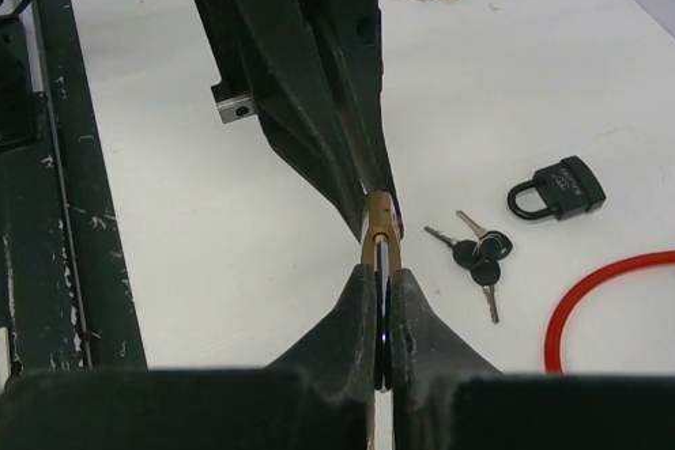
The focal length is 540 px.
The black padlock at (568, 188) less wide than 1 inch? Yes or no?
No
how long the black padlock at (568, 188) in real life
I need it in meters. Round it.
0.09 meters or so.
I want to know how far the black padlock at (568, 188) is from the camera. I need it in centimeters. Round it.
50 centimeters from the camera.
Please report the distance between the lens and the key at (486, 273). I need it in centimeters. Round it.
About 47 centimeters.
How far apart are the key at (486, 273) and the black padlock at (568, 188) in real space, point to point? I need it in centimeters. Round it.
roughly 12 centimeters
